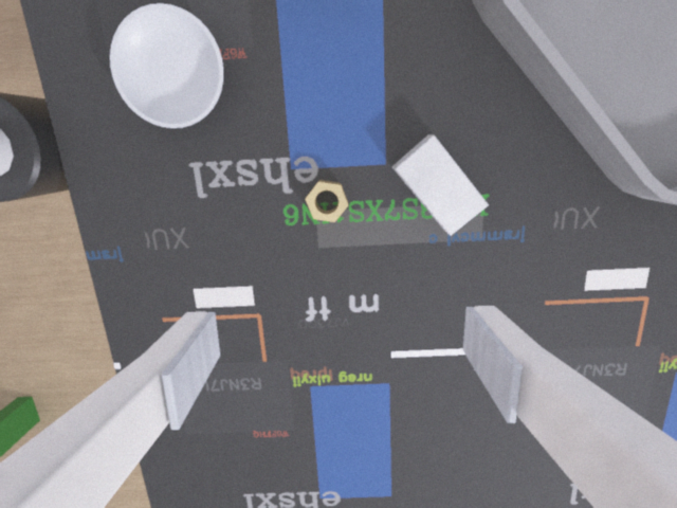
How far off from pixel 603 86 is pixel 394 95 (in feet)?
0.553

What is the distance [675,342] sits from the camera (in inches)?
14.80

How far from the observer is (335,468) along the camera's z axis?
42.6 centimetres

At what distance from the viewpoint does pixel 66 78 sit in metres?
0.312

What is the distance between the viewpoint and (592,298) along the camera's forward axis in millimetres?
363

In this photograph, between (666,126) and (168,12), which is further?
(666,126)

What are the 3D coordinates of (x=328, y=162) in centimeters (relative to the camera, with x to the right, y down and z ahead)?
(-0.9, -8.0, 32.9)

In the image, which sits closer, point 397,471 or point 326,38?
point 326,38

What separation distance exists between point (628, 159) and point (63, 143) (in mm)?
460

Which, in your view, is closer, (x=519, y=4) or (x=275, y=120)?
(x=519, y=4)

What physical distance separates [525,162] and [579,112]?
0.176ft

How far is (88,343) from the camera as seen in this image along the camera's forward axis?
4.102 ft

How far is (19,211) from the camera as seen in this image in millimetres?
1124

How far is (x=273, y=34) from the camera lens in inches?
11.85

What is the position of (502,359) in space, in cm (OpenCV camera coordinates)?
(4.5, 2.9, 10.4)

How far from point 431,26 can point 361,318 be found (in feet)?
0.848

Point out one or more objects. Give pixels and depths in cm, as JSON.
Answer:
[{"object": "bowl", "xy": [166, 66], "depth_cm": 30.5}, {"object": "nut", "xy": [321, 212], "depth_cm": 32.7}, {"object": "block", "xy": [440, 184], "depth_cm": 31.1}]

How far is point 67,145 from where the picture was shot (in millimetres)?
327
